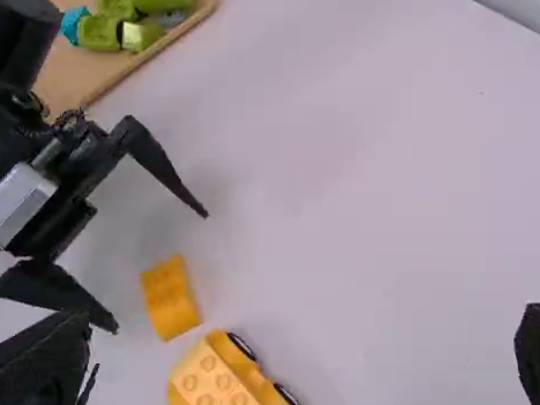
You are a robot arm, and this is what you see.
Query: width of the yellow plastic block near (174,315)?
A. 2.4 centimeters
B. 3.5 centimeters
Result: B. 3.5 centimeters
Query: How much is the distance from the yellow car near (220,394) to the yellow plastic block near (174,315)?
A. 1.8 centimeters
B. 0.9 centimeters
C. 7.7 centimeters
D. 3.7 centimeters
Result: C. 7.7 centimeters
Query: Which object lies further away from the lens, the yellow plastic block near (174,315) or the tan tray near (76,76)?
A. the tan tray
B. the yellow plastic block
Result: A. the tan tray
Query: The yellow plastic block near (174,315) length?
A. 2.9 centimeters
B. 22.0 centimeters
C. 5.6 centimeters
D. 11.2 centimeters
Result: C. 5.6 centimeters
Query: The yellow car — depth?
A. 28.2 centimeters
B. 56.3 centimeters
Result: A. 28.2 centimeters
